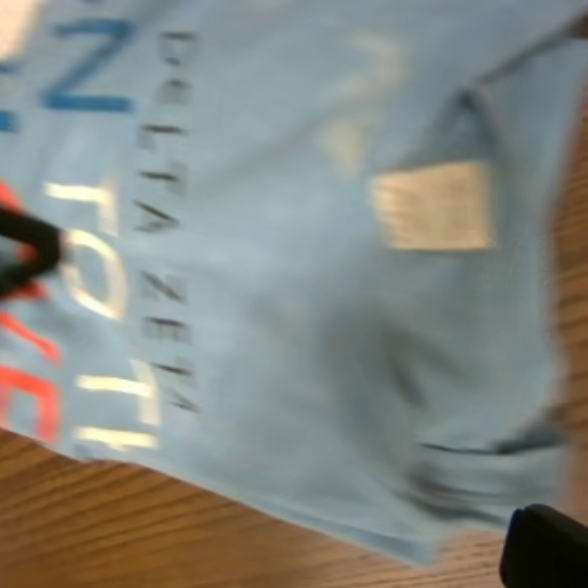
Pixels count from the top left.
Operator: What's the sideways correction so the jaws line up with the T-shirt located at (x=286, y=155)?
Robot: Right 0.7 inches
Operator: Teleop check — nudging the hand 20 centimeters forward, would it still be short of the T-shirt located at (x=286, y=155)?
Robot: No
